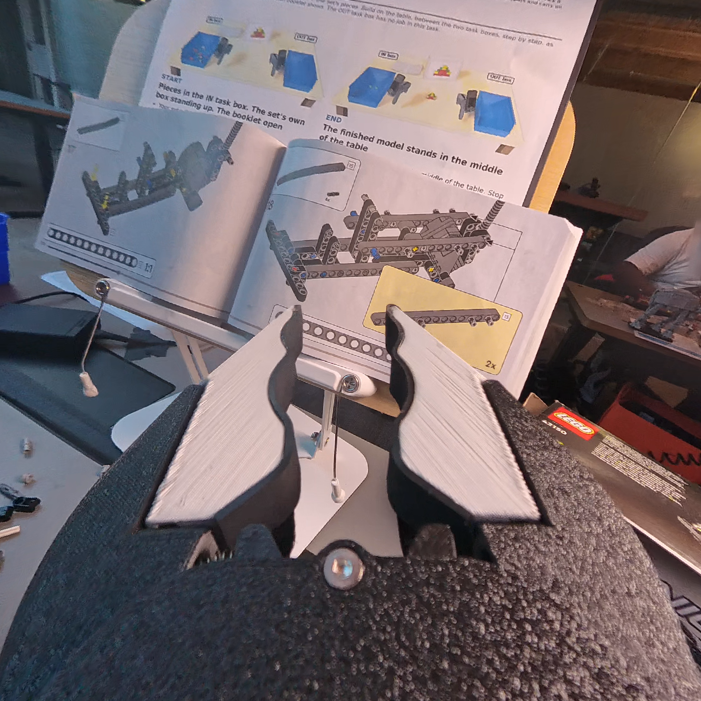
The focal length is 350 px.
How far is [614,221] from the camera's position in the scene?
1.225 m

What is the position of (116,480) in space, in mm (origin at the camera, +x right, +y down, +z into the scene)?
(-46, 26, 69)

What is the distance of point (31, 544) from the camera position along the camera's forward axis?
0.246 m

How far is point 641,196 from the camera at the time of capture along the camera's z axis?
279.5 cm

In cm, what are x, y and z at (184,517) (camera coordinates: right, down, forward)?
(-3.0, 3.0, 6.3)

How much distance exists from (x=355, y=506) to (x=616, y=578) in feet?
0.990

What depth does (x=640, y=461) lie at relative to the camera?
0.249 meters

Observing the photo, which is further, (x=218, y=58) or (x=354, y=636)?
(x=218, y=58)

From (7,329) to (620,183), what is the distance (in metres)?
3.786

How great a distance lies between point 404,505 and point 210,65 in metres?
0.313

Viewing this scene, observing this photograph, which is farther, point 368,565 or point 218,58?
point 218,58

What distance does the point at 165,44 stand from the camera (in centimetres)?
25.1

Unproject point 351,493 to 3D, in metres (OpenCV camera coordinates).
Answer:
(0.001, 0.139, 0.341)

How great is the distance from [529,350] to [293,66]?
245 mm

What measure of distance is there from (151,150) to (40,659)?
0.951 ft

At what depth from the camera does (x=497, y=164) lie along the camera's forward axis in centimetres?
21.1

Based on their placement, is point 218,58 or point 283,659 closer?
point 283,659

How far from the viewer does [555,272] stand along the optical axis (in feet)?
0.670

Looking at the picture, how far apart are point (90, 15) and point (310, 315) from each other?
5.979 meters

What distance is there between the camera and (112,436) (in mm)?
332

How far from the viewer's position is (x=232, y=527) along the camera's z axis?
0.064m
